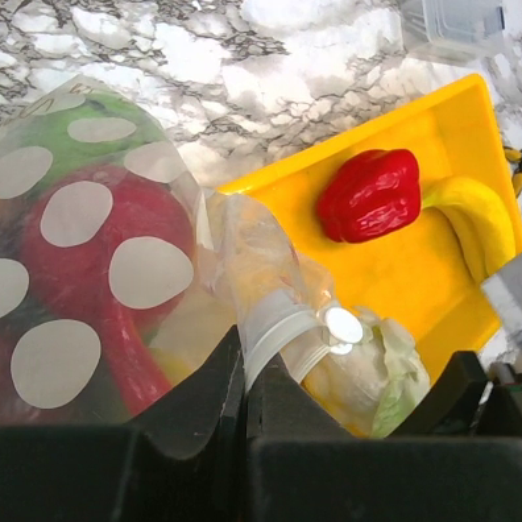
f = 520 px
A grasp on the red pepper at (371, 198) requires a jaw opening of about 8.7cm.
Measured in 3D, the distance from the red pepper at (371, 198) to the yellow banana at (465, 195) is 13.4cm.
